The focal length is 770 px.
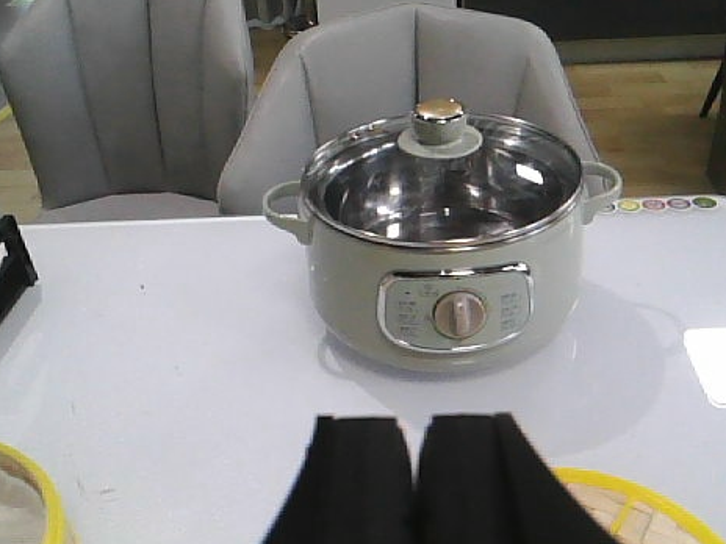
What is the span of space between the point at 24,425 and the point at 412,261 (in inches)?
13.57

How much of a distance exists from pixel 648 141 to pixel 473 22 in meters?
1.977

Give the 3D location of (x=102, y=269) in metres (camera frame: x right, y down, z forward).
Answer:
(-0.273, -0.003, 0.830)

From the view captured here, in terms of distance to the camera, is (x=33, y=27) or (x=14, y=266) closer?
(x=14, y=266)

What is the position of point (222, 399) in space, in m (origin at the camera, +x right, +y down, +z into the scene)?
(-0.116, 0.106, 0.652)

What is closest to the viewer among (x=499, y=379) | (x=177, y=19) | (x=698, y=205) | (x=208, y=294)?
(x=499, y=379)

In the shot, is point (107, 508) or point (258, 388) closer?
point (107, 508)

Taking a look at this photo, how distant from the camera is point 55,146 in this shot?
154.1 cm

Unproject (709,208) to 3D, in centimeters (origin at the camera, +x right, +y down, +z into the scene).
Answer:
(38.6, -7.1, 84.2)

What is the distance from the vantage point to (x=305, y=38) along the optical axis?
1010 mm

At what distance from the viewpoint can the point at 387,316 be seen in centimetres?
59.6

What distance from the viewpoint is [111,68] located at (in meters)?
1.517

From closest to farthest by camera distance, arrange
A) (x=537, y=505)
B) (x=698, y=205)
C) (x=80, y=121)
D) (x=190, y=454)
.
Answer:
(x=537, y=505)
(x=190, y=454)
(x=698, y=205)
(x=80, y=121)

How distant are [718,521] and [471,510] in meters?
0.500

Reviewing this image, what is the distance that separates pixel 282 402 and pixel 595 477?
25.6 centimetres

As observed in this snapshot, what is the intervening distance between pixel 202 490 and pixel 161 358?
0.537 feet

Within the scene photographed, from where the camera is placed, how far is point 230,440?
61.4 cm

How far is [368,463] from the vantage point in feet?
0.338

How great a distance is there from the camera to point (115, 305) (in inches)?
30.51

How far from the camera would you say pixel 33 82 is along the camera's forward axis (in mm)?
1468

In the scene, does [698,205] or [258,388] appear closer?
[258,388]

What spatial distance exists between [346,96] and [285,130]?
0.299 feet

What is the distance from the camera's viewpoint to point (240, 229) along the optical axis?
87.7cm
